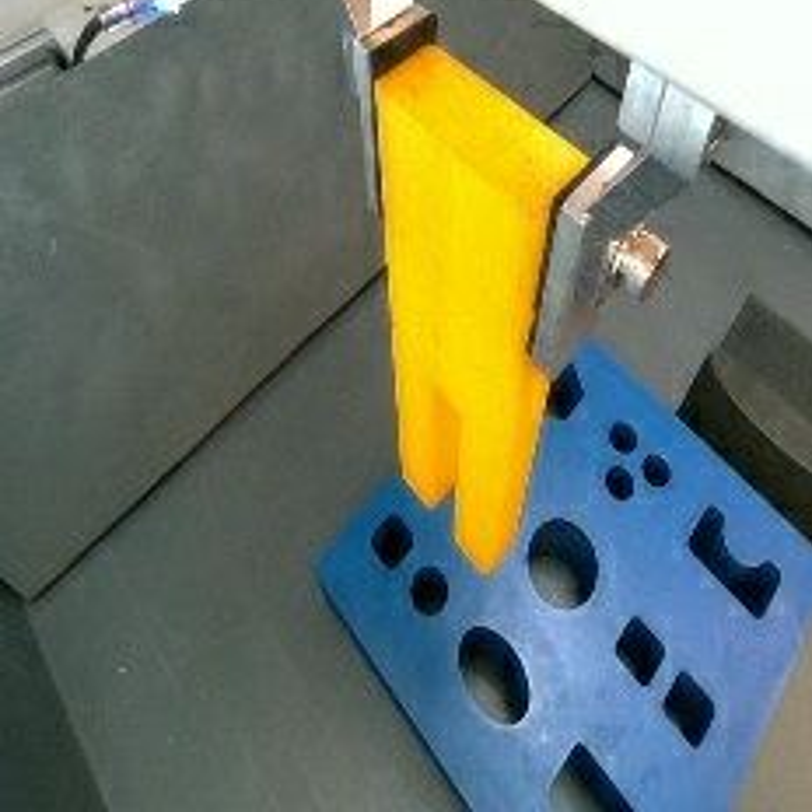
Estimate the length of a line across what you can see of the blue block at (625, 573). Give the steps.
True size ≈ 22.8 cm
Edge pixels: (441, 769), (727, 466)
Size in the image = √((727 - 441)² + (769 - 466)²) = 417 px
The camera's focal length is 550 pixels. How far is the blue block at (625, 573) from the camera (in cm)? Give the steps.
Depth = focal length · true size / size in the image = 550 · 22.8 / 417 = 30.1 cm
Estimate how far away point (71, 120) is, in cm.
35.6
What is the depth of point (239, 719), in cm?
33.6
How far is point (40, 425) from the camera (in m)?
0.355
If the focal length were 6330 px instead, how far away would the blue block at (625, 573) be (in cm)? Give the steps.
Depth = focal length · true size / size in the image = 6330 · 22.8 / 417 = 346.1 cm
